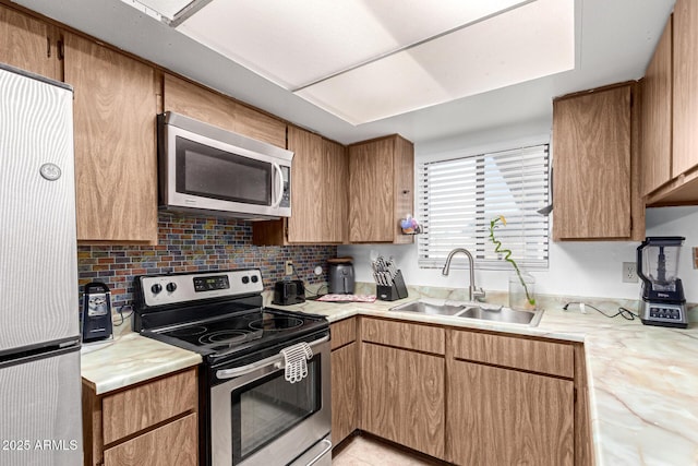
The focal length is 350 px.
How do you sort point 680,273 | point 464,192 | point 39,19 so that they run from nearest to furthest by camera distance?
point 39,19 < point 680,273 < point 464,192

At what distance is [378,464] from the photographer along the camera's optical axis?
206 centimetres

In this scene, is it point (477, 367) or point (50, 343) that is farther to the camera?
point (477, 367)

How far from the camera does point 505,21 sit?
1.27 metres

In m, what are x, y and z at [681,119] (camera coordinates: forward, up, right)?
(1.09, 0.35, 1.04)

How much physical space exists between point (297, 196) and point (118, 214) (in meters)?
1.07

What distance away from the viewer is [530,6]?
3.92 feet

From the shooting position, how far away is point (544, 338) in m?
1.70

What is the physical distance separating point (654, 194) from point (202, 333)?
2159 millimetres

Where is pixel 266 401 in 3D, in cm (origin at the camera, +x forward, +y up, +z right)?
(159, -76, -37)

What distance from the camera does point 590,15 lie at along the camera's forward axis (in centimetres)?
121

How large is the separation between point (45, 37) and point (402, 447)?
2.65 metres

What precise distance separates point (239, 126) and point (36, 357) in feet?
4.53

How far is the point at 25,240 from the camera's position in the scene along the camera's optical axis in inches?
33.0

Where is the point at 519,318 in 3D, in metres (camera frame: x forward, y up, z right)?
(2.15, -0.52, 1.05)

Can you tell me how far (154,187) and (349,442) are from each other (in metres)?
1.93

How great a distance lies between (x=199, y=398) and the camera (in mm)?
1358

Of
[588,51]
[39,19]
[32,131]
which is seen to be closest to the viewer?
[32,131]

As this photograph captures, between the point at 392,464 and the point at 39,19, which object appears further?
the point at 392,464

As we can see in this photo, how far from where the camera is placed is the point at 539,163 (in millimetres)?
2287

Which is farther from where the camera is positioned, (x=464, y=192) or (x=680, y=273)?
(x=464, y=192)

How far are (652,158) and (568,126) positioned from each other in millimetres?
499

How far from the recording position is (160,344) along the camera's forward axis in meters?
1.48
